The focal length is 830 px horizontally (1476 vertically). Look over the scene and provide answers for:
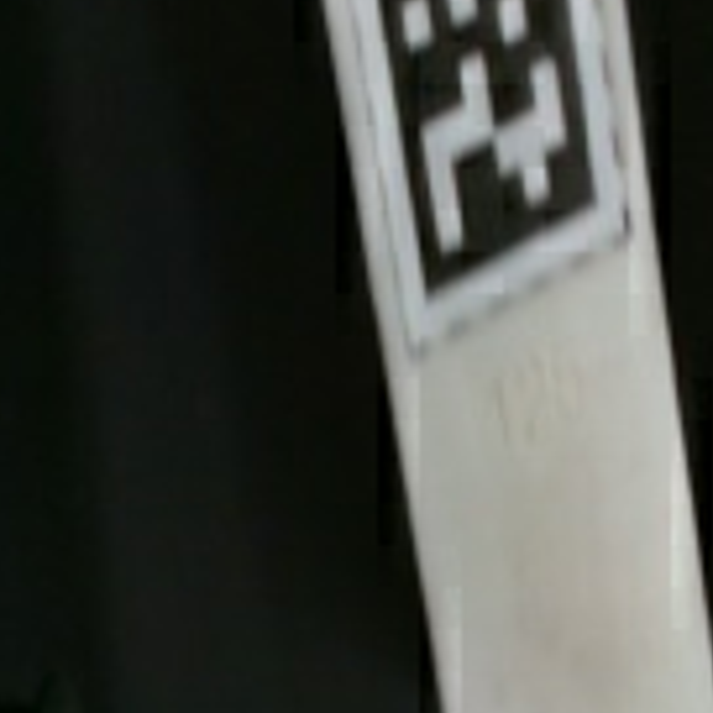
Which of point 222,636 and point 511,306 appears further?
point 222,636

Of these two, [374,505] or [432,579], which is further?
[374,505]

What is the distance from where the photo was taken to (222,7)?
0.113 metres

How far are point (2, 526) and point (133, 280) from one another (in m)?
0.027

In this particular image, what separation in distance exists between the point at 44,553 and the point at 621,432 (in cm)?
8.0

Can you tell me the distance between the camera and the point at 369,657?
125 mm

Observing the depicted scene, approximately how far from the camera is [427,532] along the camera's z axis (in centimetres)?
9.1

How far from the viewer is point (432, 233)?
8.8 centimetres

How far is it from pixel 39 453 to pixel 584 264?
0.077 metres

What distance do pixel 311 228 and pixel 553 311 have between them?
4.0 centimetres

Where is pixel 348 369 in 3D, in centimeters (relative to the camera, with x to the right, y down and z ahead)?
(-0.1, 0.1, 11.9)

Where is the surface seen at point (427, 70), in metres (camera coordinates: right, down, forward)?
(0.007, -0.017, 0.086)

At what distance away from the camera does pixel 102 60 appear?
114mm

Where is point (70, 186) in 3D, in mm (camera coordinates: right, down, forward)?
(-39, -13, 115)

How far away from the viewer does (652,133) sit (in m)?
0.118

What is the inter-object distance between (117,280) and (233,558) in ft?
0.091

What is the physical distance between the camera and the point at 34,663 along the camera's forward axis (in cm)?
12.2

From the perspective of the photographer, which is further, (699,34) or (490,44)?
(699,34)

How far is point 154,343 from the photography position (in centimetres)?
11.8

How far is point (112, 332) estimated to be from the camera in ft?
0.386
